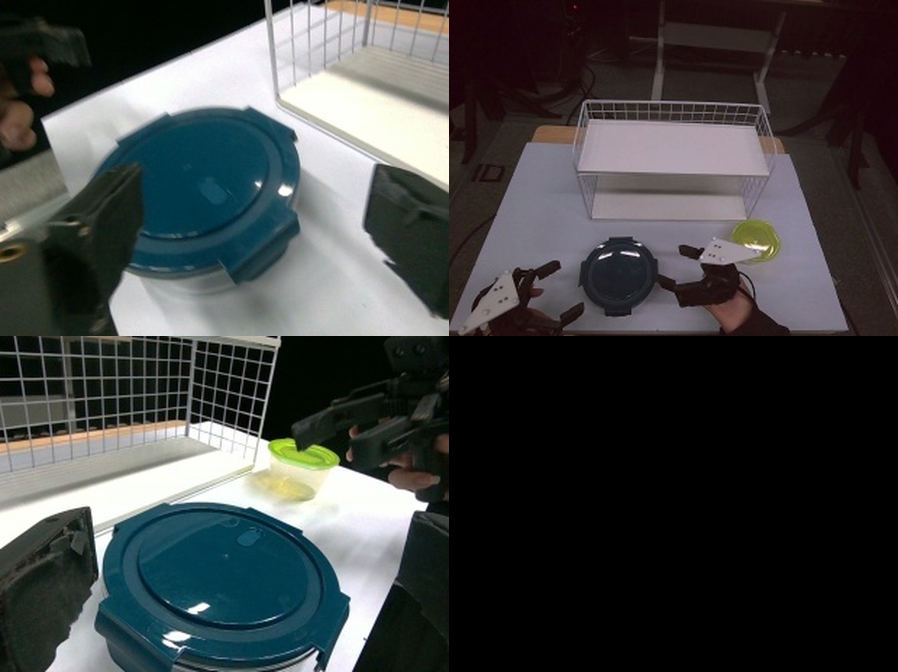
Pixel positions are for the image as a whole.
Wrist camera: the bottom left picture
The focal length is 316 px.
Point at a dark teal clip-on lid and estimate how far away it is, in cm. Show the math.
Position in the image: (223, 581)
Endpoints: (106, 592), (342, 592)
Apparent size = 342 - 106 = 236 px
Physical size ≈ 13.7 cm
Distance = focal length * physical size / apparent size = 316 * 13.7 / 236 = 18.3 cm
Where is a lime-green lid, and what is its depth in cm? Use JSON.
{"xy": [319, 457], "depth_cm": 45.6}
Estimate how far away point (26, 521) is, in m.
0.296
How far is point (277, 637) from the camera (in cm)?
15.6
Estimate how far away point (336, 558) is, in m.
0.345
